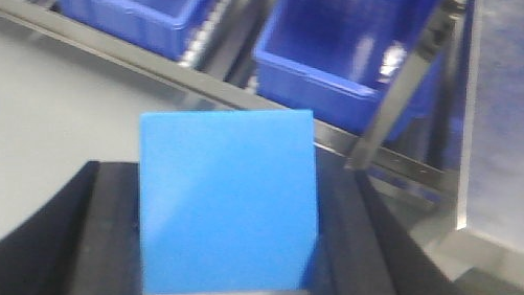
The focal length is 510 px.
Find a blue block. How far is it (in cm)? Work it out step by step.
Location: (228, 217)
Edges: (227, 112), (229, 291)
Apparent size = sqrt((229 - 227)^2 + (291 - 112)^2) = 179 px
True size: about 3.8 cm
Distance from the camera = focal length * true size / apparent size = 510 * 3.8 / 179 = 10.8 cm
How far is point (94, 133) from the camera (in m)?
1.21
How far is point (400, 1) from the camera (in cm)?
124.1
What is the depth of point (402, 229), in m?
0.10
